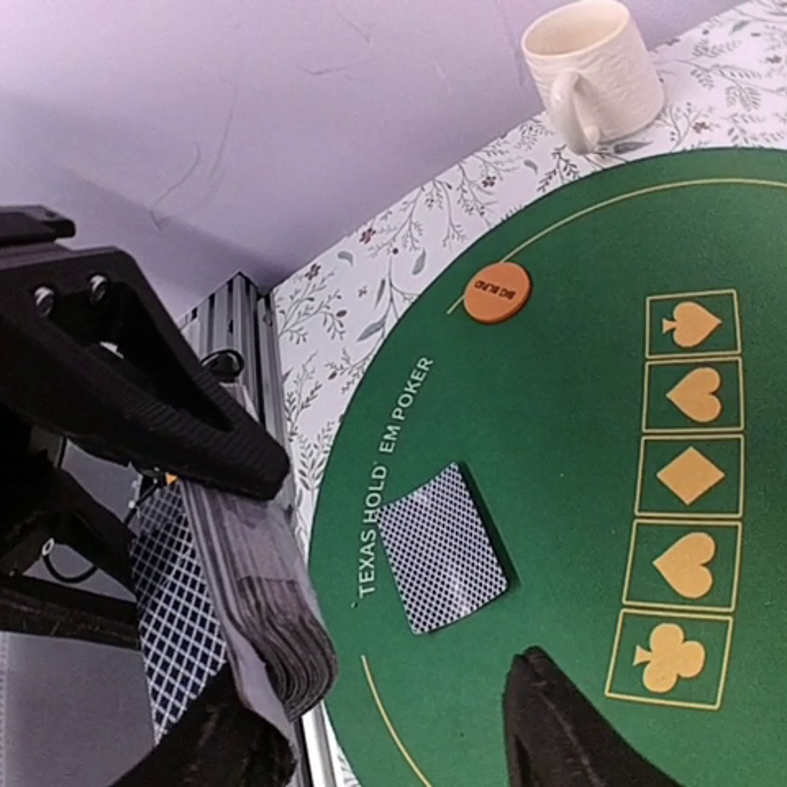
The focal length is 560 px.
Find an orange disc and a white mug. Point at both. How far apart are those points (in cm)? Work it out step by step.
Orange disc: pixel (499, 291), depth ≈ 37.2 cm
White mug: pixel (586, 53), depth ≈ 32.5 cm
Difference across the image ≈ 18.0 cm
Depth difference = 37.2 - 32.5 = 4.7 cm
Distance = sqrt(difference across the image^2 + depth difference^2) = sqrt(18.0^2 + 4.7^2) = 18.6 cm
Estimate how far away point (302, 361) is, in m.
0.47
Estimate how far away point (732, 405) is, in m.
0.25
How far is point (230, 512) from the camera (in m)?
0.10
